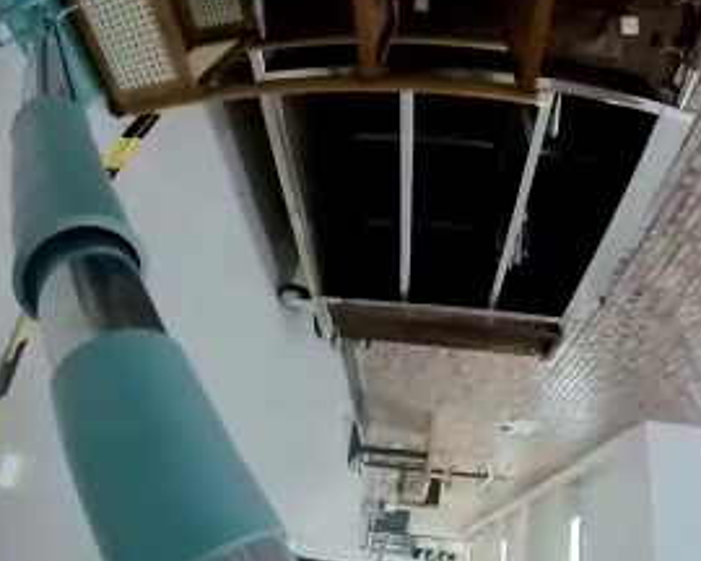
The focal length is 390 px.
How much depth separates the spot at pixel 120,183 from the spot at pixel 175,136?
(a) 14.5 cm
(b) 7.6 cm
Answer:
(a) 14.5 cm
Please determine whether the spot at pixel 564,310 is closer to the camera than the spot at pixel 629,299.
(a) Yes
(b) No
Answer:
(a) Yes
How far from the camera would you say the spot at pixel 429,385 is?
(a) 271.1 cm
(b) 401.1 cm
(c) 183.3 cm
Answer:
(a) 271.1 cm
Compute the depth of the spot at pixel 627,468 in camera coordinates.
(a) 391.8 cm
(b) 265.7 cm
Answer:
(b) 265.7 cm
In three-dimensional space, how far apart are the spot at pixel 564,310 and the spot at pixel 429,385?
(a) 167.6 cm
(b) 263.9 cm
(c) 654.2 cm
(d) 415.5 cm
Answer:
(a) 167.6 cm
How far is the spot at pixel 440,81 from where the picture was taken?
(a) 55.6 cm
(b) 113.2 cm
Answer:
(a) 55.6 cm
